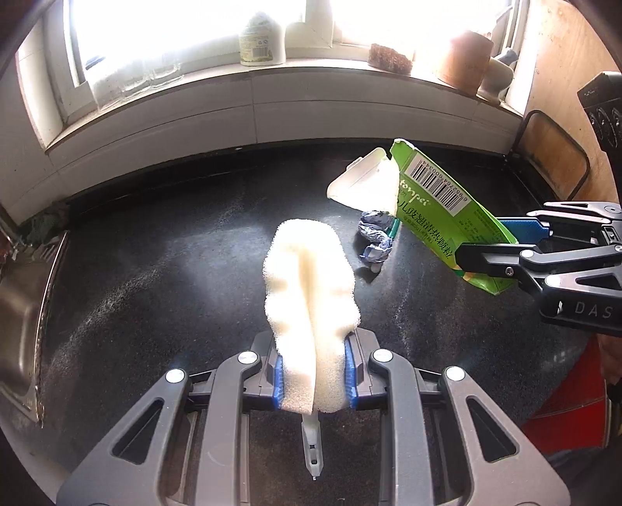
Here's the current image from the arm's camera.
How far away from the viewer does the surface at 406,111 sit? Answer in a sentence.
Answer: The surface at 406,111 has a depth from the camera of 35.4 cm.
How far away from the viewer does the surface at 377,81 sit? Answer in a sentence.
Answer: The surface at 377,81 has a depth from the camera of 30.4 cm.
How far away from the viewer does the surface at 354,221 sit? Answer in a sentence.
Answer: The surface at 354,221 has a depth from the camera of 32.9 cm.
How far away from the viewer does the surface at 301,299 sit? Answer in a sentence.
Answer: The surface at 301,299 has a depth from the camera of 8.9 cm.
